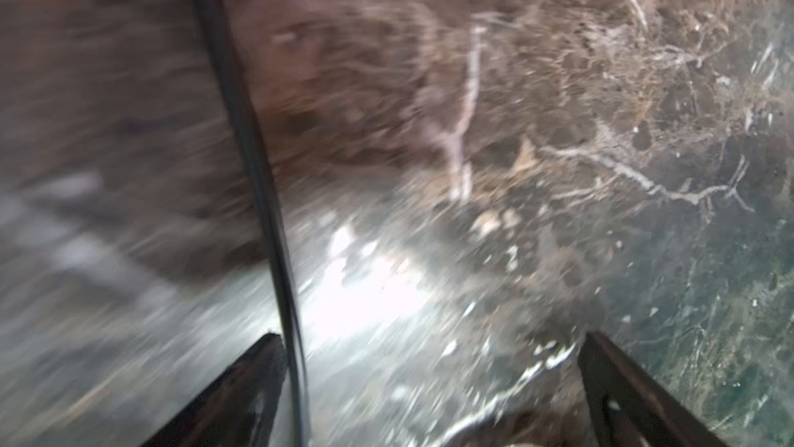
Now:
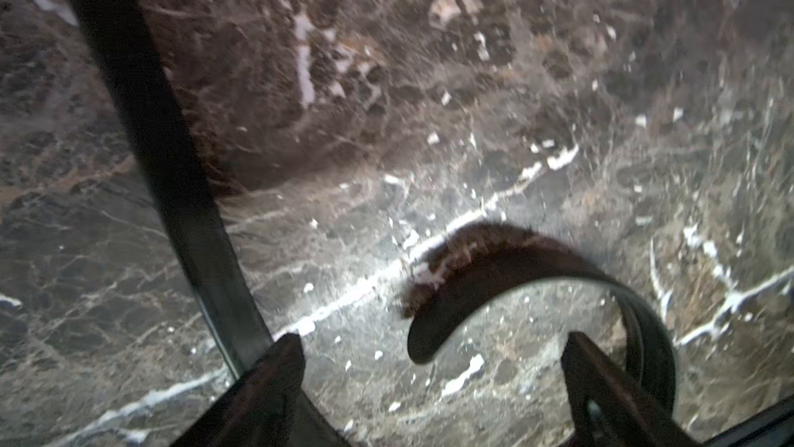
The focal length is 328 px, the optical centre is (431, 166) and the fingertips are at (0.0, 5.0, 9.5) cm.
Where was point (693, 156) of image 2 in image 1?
[658, 345]
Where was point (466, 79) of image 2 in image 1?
[492, 289]
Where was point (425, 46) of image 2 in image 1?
[462, 258]
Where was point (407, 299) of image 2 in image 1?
out of view
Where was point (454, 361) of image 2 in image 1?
out of view
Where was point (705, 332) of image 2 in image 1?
out of view
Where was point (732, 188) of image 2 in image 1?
[680, 369]
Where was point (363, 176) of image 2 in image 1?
[370, 394]
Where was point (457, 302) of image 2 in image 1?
out of view
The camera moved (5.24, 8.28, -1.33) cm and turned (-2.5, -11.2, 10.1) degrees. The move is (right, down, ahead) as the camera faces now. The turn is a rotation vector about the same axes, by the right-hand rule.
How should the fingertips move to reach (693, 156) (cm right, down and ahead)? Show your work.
Match in image 1: (658, 345)
Lens distortion: small, but non-square pixels can throw off triangulation
Estimated depth ≈ 21.5 cm
Right of the camera = (x - centre x) · depth / focal length = (693 - 431) · 21.5 / 328 = 17.2 cm
Down from the camera = (y - centre y) · depth / focal length = (156 - 166) · 21.5 / 328 = -0.7 cm
Offset = (right, down, depth) - fingertips = (17.2, -0.7, 21.5) - (0.0, 5.0, 9.5) = (17.2, -5.7, 12.0) cm
Between the fingers? no
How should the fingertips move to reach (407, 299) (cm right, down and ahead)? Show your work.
Match in image 1: out of view, so can't triangulate
Estimated depth ≈ 17.9 cm
Right of the camera ≈ -1.3 cm
Down from the camera ≈ 6.8 cm
Offset = (right, down, depth) - fingertips = (-1.3, 6.8, 17.9) - (0.0, 5.0, 9.5) = (-1.3, 1.8, 8.4) cm
Between the fingers? no
